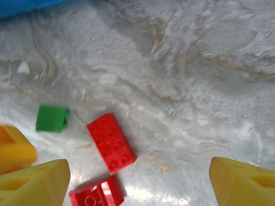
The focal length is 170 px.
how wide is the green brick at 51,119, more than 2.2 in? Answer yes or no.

no

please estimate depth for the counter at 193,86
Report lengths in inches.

7.6

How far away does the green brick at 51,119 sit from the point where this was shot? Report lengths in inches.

8.0

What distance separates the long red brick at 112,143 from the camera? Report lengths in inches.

7.4

